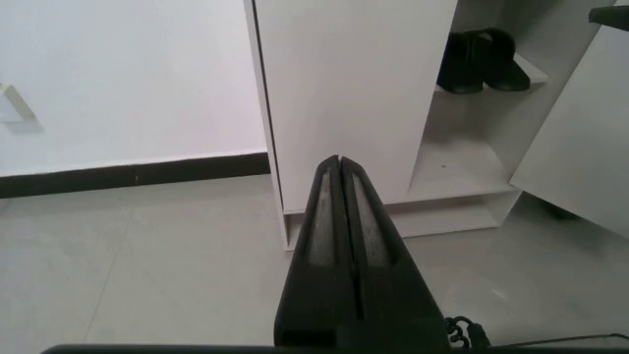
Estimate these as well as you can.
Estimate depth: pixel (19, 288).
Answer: Roughly 713 millimeters.
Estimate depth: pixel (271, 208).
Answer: Roughly 857 millimeters.
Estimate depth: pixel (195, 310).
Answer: Roughly 673 millimeters.
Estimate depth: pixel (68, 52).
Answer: Roughly 677 millimeters.
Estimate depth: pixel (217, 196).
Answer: Roughly 886 millimeters.
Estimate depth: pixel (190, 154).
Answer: Roughly 878 millimeters.
